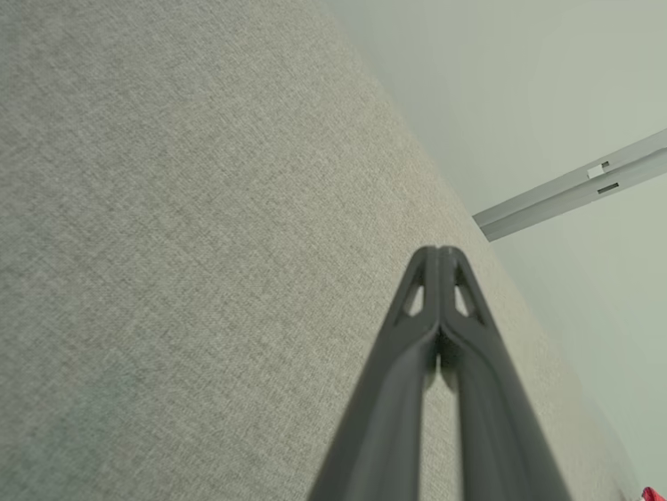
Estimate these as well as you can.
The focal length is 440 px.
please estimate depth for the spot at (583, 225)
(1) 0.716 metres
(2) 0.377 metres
1
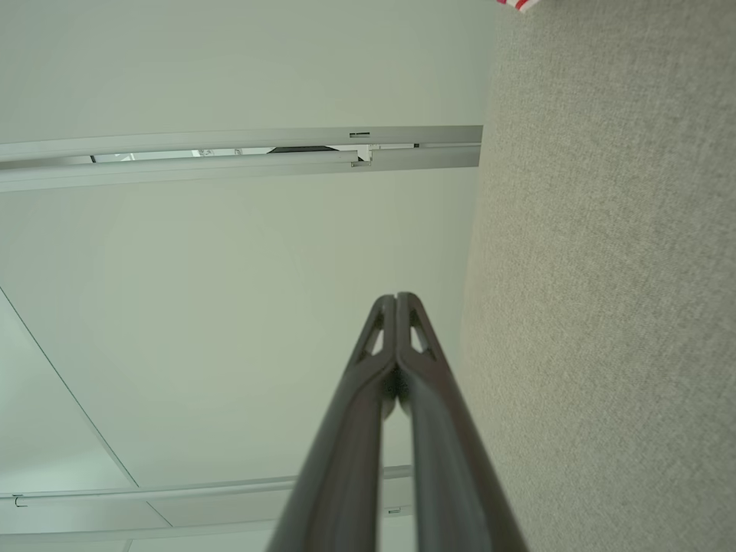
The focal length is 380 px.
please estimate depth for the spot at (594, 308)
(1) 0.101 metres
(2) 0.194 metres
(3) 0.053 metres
2
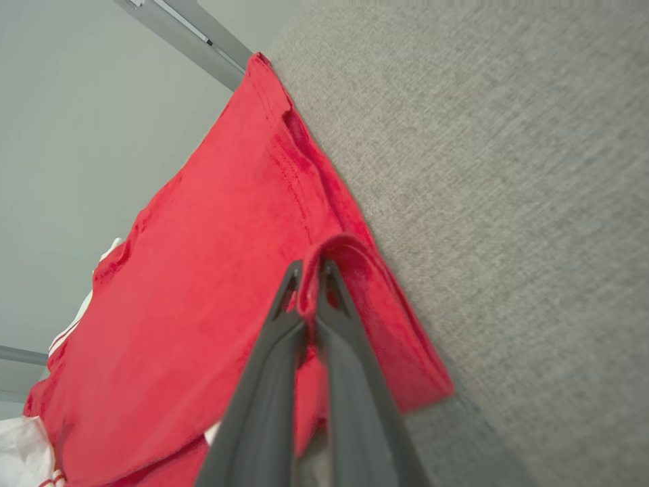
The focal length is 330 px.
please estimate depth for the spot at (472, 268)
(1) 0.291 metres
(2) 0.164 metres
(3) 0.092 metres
3
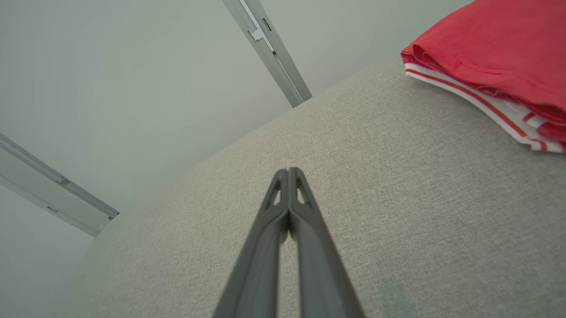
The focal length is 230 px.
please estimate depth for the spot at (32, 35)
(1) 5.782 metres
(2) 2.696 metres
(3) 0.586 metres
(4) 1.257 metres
3
